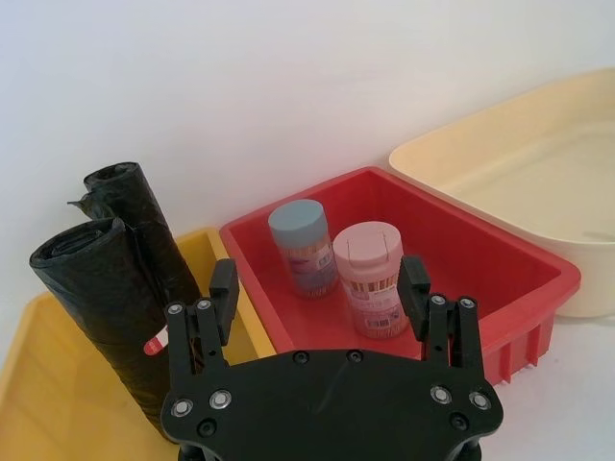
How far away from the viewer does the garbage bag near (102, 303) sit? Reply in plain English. Looking through the camera, the garbage bag near (102, 303) is about 7.7 in away.
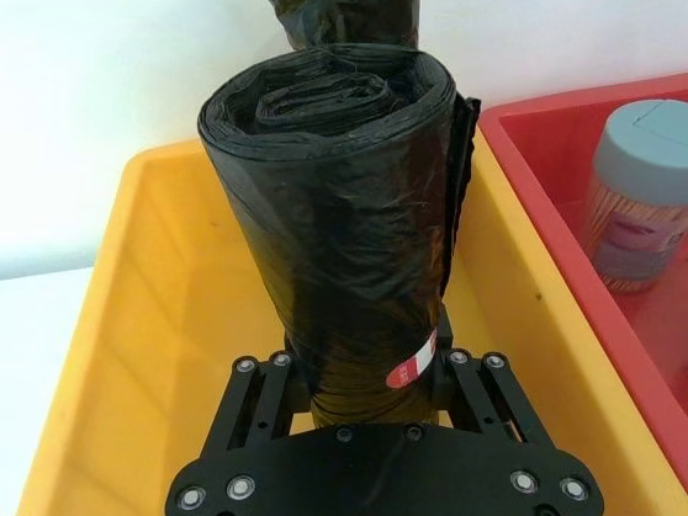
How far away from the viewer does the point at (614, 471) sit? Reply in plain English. Looking through the camera, the point at (614, 471) is about 5.2 in away.
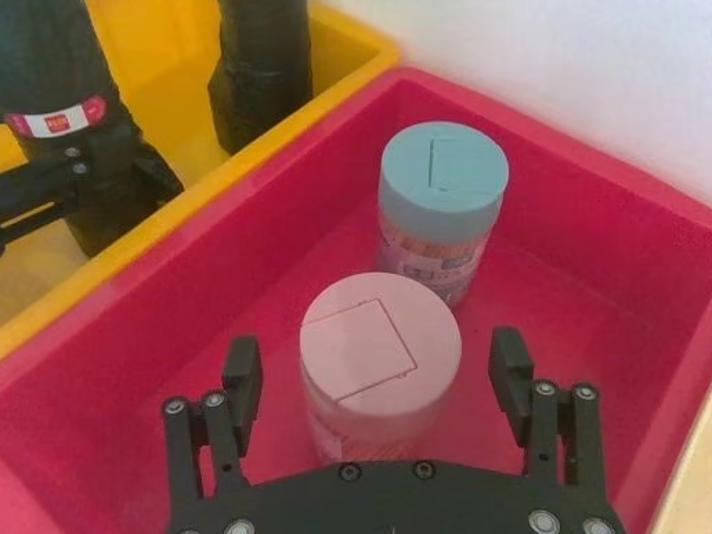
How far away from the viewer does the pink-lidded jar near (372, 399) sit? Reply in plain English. Looking through the camera, the pink-lidded jar near (372, 399) is about 6.0 in away.
